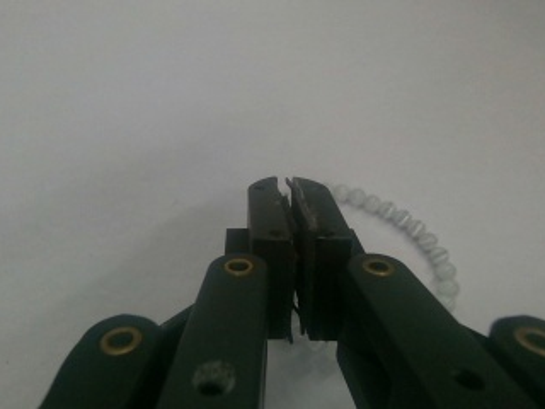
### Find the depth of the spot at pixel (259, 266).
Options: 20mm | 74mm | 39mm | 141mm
74mm

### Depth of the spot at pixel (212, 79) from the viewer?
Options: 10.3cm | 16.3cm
16.3cm

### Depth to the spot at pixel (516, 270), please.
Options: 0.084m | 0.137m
0.137m

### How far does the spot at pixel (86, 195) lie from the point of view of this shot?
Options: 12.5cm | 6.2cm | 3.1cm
12.5cm

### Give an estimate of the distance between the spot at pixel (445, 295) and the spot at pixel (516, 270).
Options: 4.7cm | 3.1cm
3.1cm

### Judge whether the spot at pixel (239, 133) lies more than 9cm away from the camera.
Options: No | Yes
Yes

